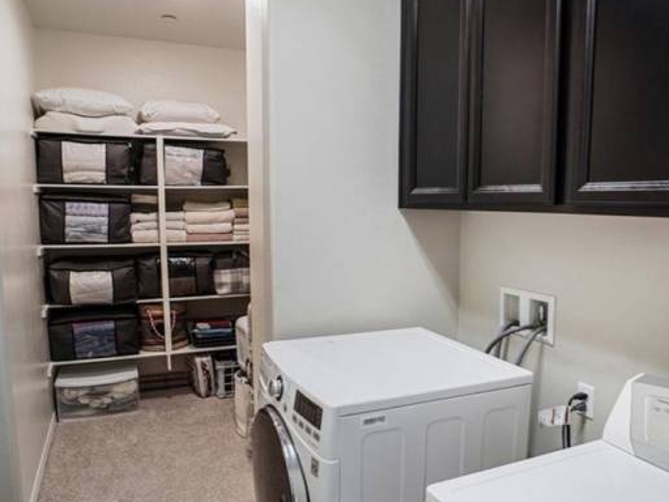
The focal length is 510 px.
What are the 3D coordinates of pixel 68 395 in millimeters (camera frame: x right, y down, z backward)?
(-1725, 949, -3431)

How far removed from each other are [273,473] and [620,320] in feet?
3.59

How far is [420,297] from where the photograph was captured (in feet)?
6.87

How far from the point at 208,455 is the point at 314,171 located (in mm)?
1887

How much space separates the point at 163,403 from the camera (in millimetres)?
3738

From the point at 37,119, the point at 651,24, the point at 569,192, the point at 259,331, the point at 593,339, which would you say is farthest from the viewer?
the point at 37,119

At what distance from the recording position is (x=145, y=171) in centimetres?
359

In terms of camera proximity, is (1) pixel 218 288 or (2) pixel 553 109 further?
(1) pixel 218 288

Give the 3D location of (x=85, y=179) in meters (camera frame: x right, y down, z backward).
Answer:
(-1.59, -0.45, -3.42)

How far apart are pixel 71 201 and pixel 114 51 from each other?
1.19 m

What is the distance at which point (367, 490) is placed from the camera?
4.07ft

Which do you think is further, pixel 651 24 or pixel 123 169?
pixel 123 169

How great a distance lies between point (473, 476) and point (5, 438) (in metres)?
1.46

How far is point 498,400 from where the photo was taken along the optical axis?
1378mm

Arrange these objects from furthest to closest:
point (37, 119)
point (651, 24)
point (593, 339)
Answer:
1. point (37, 119)
2. point (593, 339)
3. point (651, 24)

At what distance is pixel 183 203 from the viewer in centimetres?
389

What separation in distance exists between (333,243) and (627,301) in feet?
3.37

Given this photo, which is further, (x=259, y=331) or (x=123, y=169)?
(x=123, y=169)

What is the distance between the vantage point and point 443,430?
1317 millimetres

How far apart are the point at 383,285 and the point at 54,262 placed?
252 cm

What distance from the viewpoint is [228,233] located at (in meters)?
3.81

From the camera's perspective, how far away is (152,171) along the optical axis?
3.60 meters

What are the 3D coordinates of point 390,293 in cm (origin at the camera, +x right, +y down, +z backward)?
(23, 17, -205)
